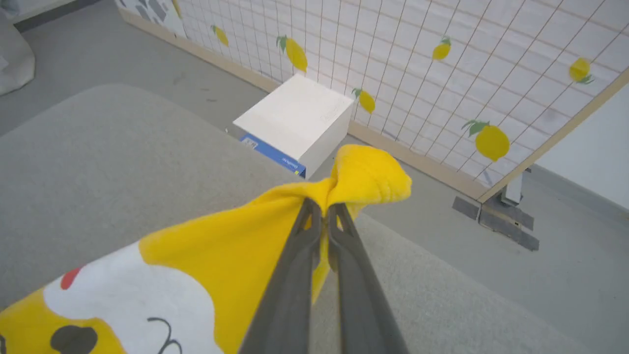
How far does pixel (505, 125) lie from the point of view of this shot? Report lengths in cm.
53.5 centimeters
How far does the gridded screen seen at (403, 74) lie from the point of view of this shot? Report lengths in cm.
59.3 centimeters
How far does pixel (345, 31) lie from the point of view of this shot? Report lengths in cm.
60.4 centimeters
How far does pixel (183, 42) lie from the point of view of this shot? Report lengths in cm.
103.5 centimeters
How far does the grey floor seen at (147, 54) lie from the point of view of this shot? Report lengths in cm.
107.3 centimeters
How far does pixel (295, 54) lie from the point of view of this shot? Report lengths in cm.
73.9 centimeters
